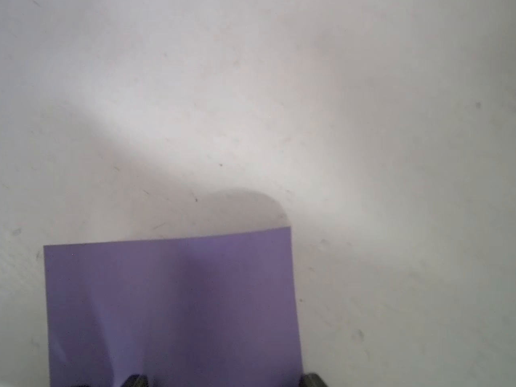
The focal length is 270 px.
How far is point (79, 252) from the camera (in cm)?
9.8
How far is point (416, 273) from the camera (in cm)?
8.3
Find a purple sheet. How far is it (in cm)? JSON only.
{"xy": [178, 311], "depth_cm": 8.9}
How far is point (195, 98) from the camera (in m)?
0.090
